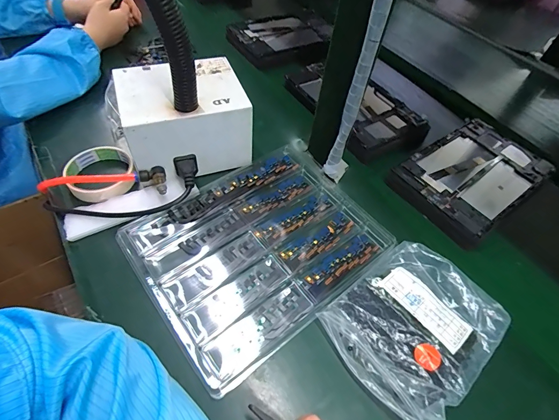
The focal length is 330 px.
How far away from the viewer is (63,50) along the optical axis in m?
0.547

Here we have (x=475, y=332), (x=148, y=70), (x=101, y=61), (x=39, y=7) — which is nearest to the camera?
(x=475, y=332)

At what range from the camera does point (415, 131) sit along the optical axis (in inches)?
22.16

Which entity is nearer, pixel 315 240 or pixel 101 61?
pixel 315 240

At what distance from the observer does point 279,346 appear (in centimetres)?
32.8

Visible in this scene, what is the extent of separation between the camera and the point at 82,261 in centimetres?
37.9

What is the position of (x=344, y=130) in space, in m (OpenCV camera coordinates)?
(0.084, -0.103, 0.424)

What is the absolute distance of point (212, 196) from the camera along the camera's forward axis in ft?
1.438

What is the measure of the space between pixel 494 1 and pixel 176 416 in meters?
1.541

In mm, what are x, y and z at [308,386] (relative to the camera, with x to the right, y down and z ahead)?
(29, 173, 318)

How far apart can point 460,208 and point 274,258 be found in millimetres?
268

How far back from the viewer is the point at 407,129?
55.9cm

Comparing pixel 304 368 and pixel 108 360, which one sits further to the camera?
pixel 304 368

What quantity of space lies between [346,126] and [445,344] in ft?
0.899

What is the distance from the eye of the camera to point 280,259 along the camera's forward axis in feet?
1.279

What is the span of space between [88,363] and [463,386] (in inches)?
13.13

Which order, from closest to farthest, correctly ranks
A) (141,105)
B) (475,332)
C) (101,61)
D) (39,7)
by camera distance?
1. (475,332)
2. (141,105)
3. (101,61)
4. (39,7)

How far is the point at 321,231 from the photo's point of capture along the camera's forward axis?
1.386 feet

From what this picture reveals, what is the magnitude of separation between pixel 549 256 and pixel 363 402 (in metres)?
0.834

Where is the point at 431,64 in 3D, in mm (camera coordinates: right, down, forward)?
(612, -584, 1308)

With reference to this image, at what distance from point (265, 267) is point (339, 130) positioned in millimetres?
202

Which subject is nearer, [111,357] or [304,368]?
[111,357]

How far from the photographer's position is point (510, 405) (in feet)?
1.039
